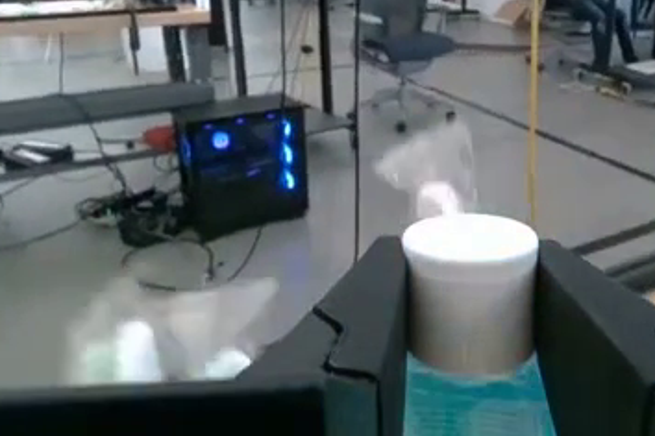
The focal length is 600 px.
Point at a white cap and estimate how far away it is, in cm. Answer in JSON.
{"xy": [472, 252], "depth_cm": 9.2}
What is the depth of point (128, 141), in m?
2.574
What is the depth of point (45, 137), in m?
2.509
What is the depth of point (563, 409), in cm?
8.3
